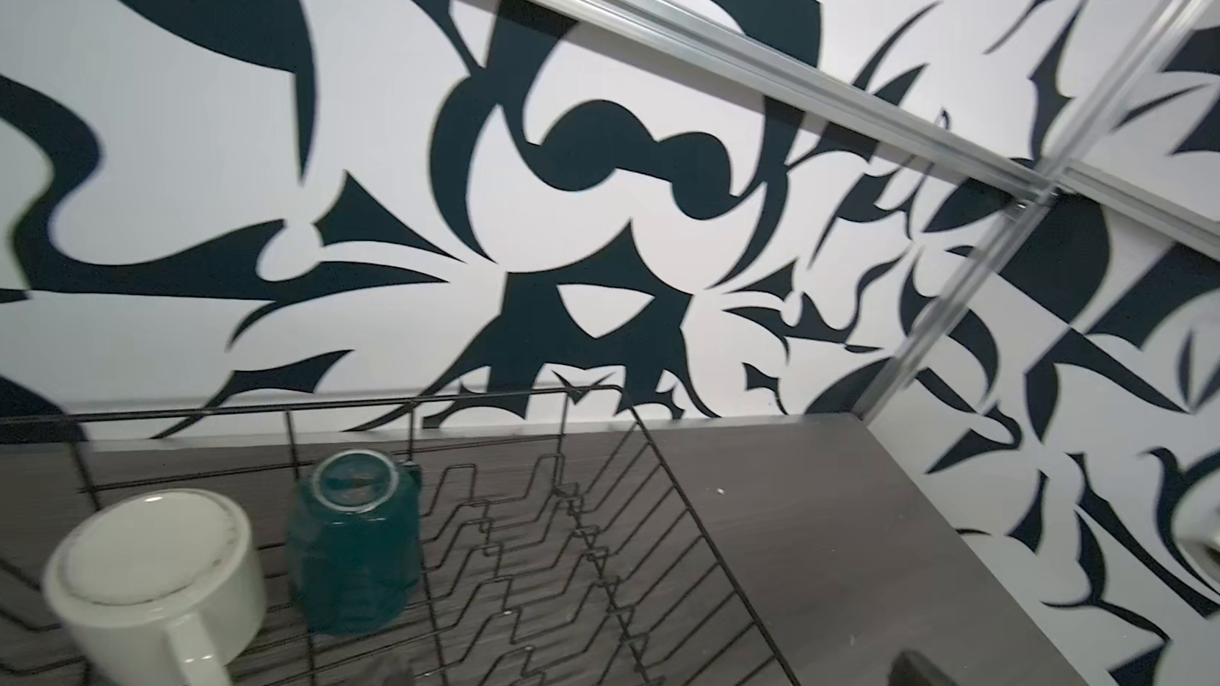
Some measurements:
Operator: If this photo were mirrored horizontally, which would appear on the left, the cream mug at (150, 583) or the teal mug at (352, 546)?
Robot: The teal mug
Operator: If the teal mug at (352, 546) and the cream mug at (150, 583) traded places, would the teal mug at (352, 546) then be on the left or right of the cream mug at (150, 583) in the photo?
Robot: Left
